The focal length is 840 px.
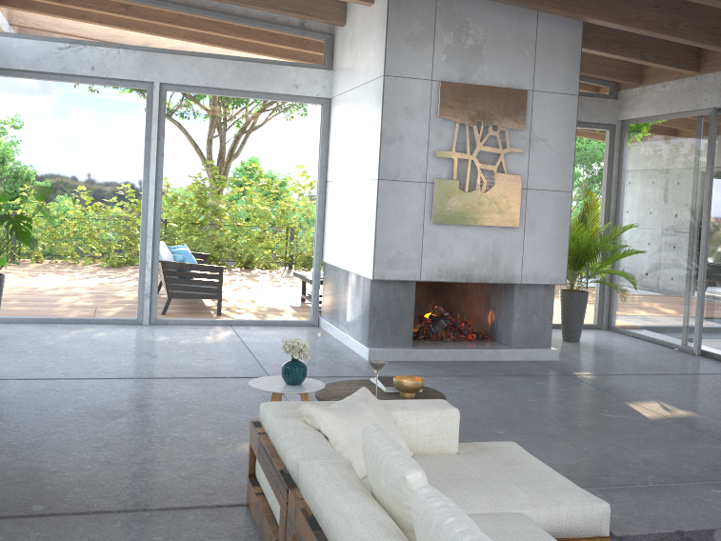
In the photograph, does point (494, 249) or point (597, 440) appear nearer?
point (597, 440)

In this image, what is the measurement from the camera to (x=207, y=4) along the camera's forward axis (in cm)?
940

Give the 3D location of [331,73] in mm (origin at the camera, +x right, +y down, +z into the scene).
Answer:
(-332, -2292, 9768)

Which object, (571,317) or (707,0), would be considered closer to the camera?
(707,0)

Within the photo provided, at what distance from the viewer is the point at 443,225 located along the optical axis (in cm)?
809

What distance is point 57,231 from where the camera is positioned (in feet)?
30.2

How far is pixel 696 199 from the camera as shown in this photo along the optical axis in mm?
9368

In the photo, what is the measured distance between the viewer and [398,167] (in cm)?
791

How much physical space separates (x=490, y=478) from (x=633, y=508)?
1.09m

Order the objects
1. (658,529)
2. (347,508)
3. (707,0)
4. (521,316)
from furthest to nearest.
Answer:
1. (521,316)
2. (707,0)
3. (658,529)
4. (347,508)

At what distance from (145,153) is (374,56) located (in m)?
2.90

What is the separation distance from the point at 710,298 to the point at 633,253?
96 cm

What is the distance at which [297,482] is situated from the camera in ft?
10.5

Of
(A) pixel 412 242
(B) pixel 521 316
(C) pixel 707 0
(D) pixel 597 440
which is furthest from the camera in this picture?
(B) pixel 521 316

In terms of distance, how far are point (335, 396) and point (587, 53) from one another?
7000mm

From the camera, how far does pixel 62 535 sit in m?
3.69

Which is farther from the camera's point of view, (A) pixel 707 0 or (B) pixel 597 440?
(A) pixel 707 0

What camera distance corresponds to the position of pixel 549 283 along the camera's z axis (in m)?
8.45

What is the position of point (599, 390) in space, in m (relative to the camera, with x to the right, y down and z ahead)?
(2.05, 1.02, 7.22)

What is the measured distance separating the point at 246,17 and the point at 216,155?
1592 mm

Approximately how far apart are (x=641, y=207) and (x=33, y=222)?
7108mm

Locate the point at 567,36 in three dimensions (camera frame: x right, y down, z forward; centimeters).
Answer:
(205, -232, 825)

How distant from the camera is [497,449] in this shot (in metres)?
4.20
